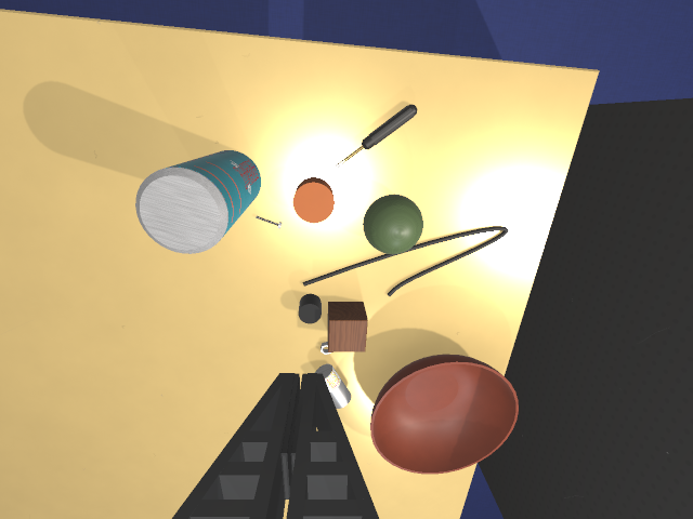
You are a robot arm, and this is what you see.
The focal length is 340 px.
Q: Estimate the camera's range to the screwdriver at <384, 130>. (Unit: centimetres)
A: 30.5cm.
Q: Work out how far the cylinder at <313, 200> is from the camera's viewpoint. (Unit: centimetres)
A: 30.6cm.
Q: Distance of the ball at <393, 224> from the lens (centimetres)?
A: 29.3cm.
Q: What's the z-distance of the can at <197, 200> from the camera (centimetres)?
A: 19.6cm.
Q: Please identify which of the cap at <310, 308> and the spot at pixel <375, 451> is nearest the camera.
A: The cap at <310, 308>.
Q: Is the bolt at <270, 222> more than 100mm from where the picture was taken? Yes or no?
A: Yes.
